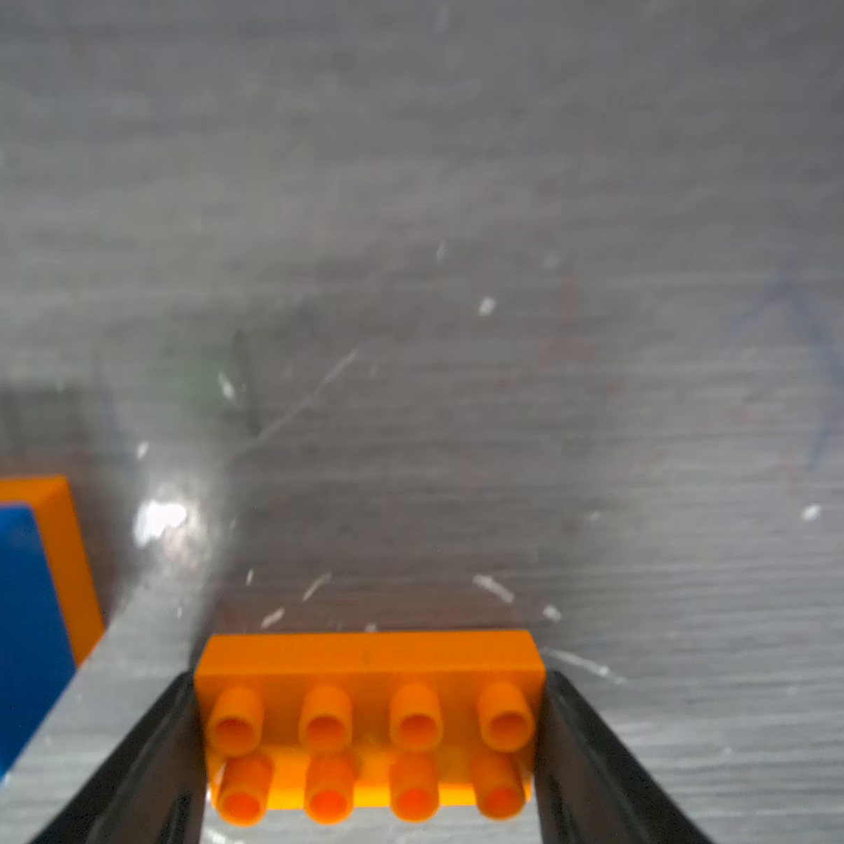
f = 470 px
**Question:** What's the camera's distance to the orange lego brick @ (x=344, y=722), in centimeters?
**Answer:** 8.0 centimeters

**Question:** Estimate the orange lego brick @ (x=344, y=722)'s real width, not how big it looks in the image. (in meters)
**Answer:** 0.031 meters

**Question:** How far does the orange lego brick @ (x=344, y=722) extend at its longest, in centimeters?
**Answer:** 5.7 centimeters

